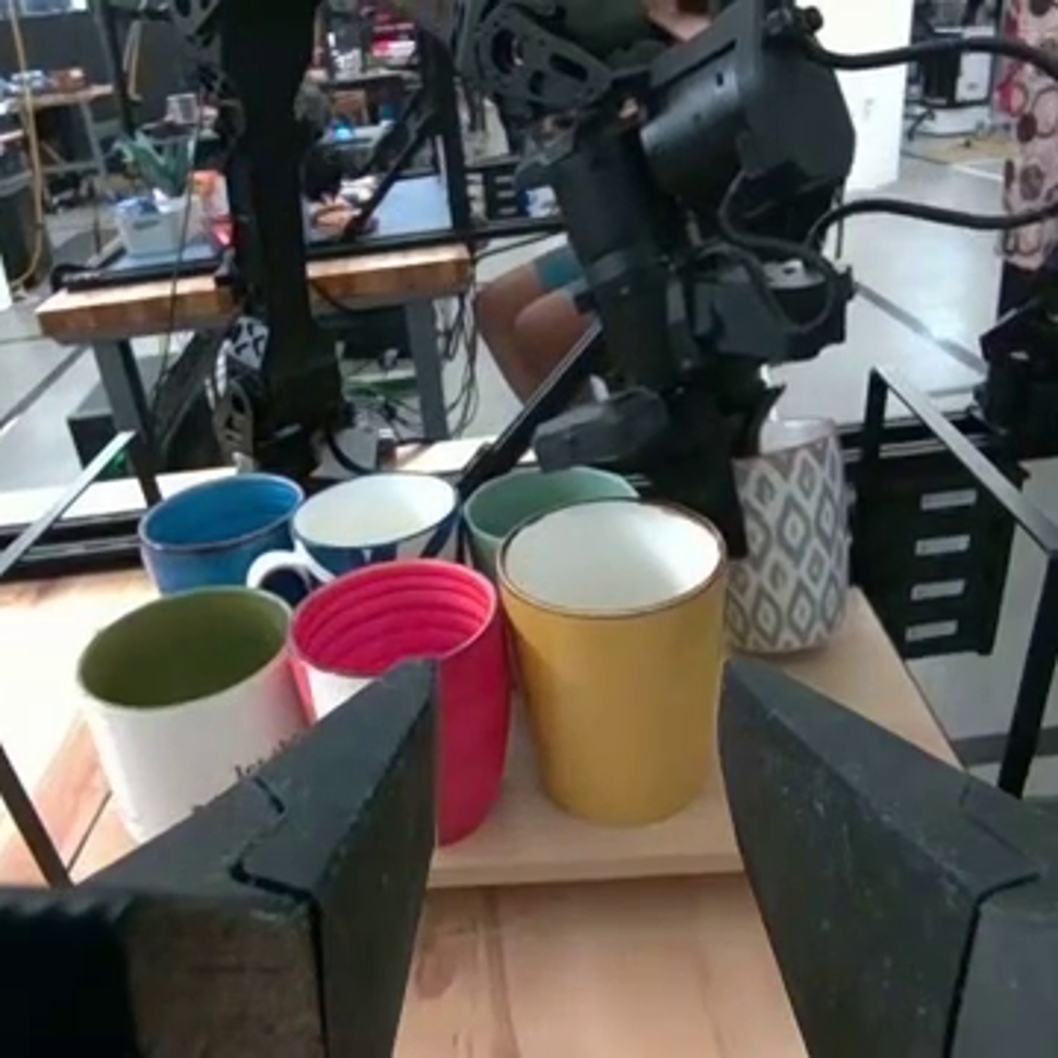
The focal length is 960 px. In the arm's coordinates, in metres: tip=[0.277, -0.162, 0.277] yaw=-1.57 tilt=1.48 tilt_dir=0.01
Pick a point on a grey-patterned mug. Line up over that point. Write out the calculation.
Grey-patterned mug: at (789, 583)
Spot straight below the gripper: below the image
Offset right in the image: about 0.115 m
Offset up in the image: about 0.331 m
Image right, in the arm's axes = (cos(yaw), sin(yaw)) = (cos(-1.57), sin(-1.57)) = (0.001, -1.000)
Image up, in the arm's axes = (-sin(yaw), cos(yaw)) = (1.000, 0.001)
Move = offset right * image right + offset up * image up = 0.115 * (0.001, -1.000) + 0.331 * (1.000, 0.001) = (0.331, -0.115) m
New position = tip + move = (0.277, -0.162) + (0.331, -0.115) = (0.608, -0.277) m
Length of the move = sqrt(0.331^2 + (-0.115)^2) = 0.350 m
Lined up to begin with (within 0.02 m)? 0.350 >= 0.02, so no
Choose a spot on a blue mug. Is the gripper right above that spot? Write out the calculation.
Blue mug: at (189, 530)
Spot straight below the gripper: below the image
Offset right in the image: about -0.195 m
Offset up in the image: about 0.370 m
Image right, in the arm's axes = (cos(yaw), sin(yaw)) = (cos(-1.57), sin(-1.57)) = (0.001, -1.000)
Image up, in the arm's axes = (-sin(yaw), cos(yaw)) = (1.000, 0.001)
Move = offset right * image right + offset up * image up = -0.195 * (0.001, -1.000) + 0.370 * (1.000, 0.001) = (0.370, 0.195) m
New position = tip + move = (0.277, -0.162) + (0.370, 0.195) = (0.647, 0.033) m
Length of the move = sqrt(0.370^2 + 0.195^2) = 0.418 m
Lined up (within 0.02 m)? 0.418 >= 0.02, so no
